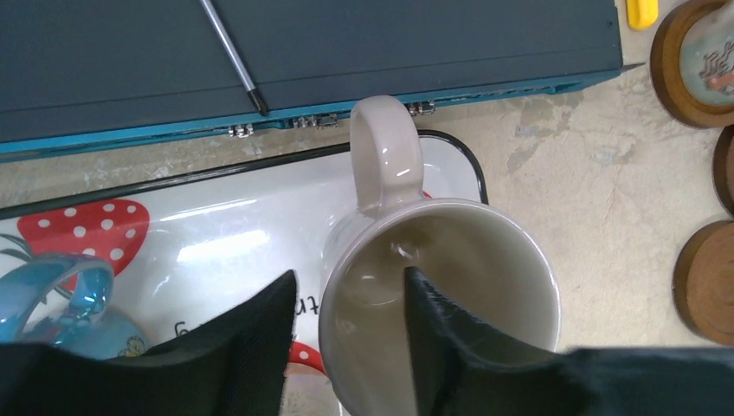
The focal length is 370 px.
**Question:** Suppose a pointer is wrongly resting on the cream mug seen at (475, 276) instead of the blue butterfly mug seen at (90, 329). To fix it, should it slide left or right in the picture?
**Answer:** left

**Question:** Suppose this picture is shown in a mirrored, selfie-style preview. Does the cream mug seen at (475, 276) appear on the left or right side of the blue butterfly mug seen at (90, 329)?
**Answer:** left

